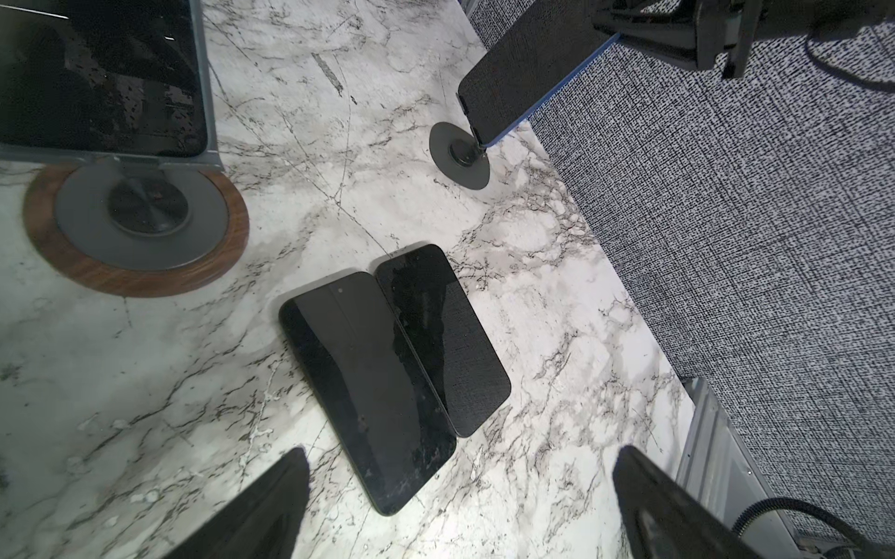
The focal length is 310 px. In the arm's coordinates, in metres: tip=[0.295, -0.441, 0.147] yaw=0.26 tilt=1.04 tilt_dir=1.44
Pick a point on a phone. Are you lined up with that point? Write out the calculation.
Phone: pixel (368, 381)
Going straight down, the gripper lands at: (338, 461)
Offset right in the picture ~ 0.011 m
Offset up in the picture ~ 0.045 m
Picture right, in the arm's axes = (cos(yaw), sin(yaw)) = (cos(0.26), sin(0.26)) = (0.966, 0.257)
Picture up, in the arm's axes = (-sin(yaw), cos(yaw)) = (-0.257, 0.966)
Move = offset right * picture right + offset up * picture up = 0.011 * (0.966, 0.257) + 0.045 * (-0.257, 0.966) = (-0.001, 0.046) m
Target = tip + move = (0.295, -0.441) + (-0.001, 0.046) = (0.294, -0.395) m
Length of the move = sqrt((-0.001)**2 + 0.046**2) = 0.046 m
Lined up (within 0.02 m)? 0.046 >= 0.02, so no
